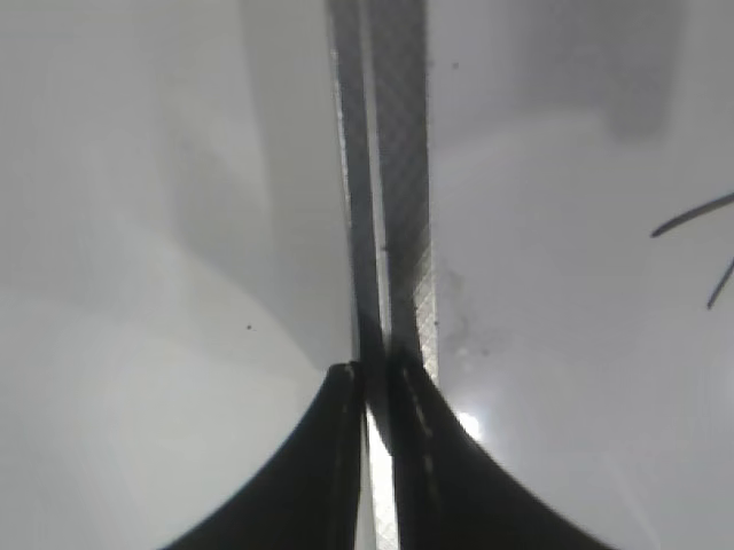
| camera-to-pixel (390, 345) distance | 121 mm |
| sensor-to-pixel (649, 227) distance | 114 mm |
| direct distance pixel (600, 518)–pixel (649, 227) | 79 mm |
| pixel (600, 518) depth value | 145 mm |
